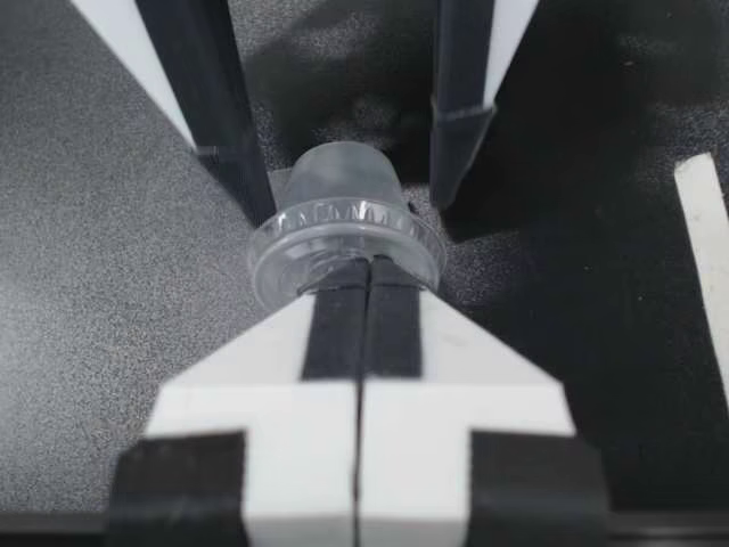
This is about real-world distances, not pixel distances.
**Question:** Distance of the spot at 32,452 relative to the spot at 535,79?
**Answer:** My estimate is 17.9 centimetres.

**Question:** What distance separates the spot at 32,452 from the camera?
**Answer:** It's about 21.3 centimetres away.

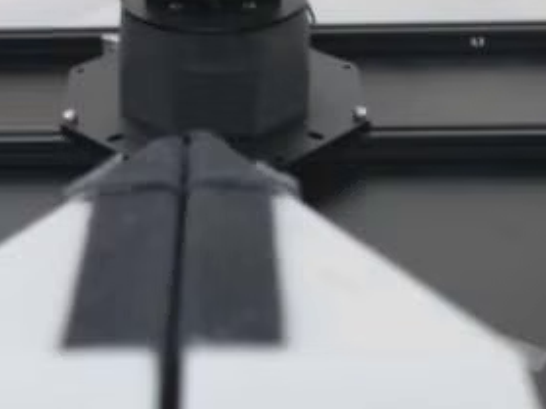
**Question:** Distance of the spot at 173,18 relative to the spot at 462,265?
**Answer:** My estimate is 21.9 centimetres.

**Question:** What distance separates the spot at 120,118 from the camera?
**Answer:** It's about 77.4 centimetres away.

